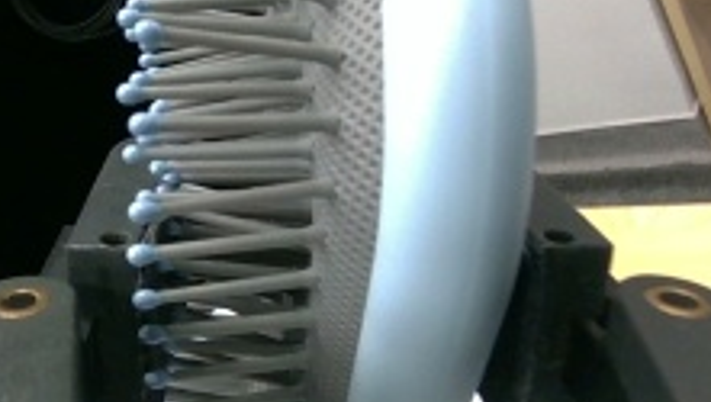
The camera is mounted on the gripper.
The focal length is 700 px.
point (378,1) depth from viewpoint = 7.2 centimetres
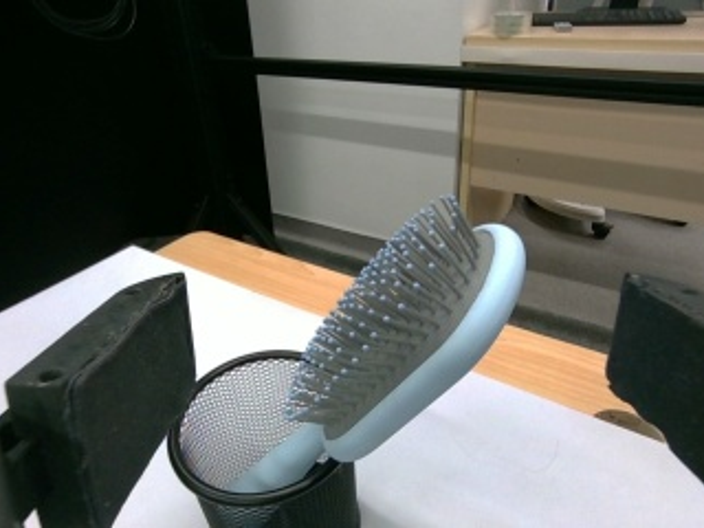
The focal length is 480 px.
point (348,108) depth from viewpoint = 149.2 centimetres
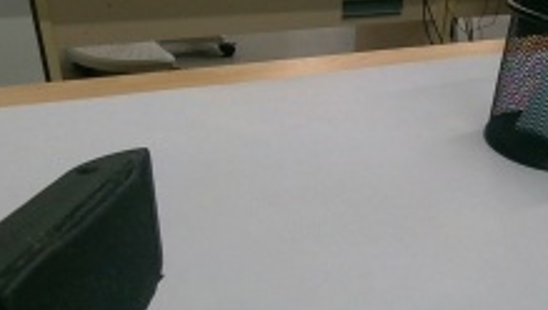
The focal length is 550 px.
point (91,286) depth from viewpoint = 7.6 centimetres
